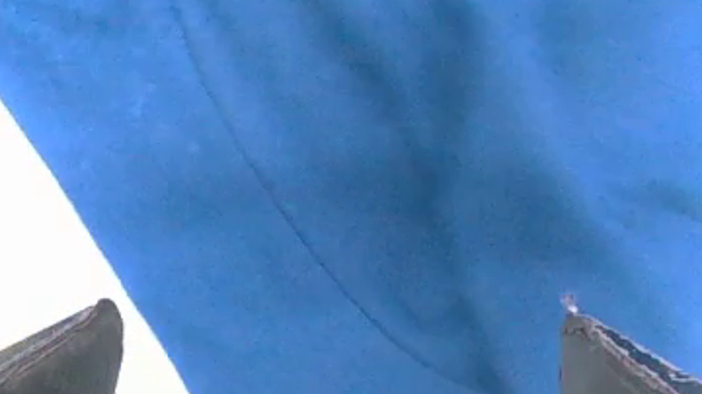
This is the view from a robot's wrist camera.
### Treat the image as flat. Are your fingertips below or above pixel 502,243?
below

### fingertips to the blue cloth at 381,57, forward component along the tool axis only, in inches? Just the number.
4.7

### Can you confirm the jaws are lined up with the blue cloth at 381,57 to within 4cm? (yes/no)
yes

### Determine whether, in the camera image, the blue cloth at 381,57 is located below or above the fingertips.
above

